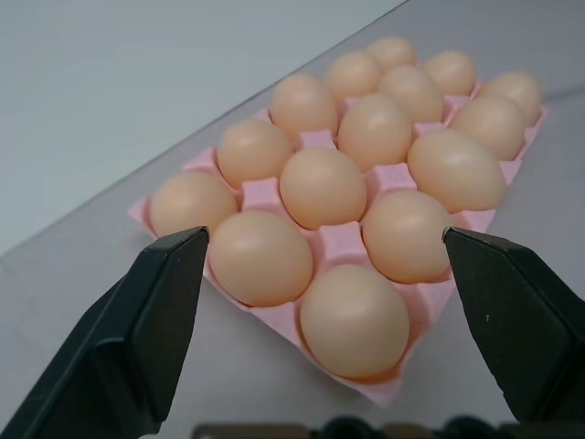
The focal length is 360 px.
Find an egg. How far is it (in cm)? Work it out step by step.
Pixel: (354, 315)
Opposite edges: (354, 265), (354, 378)
Span in pixels = 378 - 265 = 113 px
Real span: about 4.1 cm
Distance from the camera = focal length * real span / span in pixels = 360 * 4.1 / 113 = 13.1 cm
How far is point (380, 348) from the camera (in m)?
0.12
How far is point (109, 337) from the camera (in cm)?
5.9
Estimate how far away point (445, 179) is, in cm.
16.3
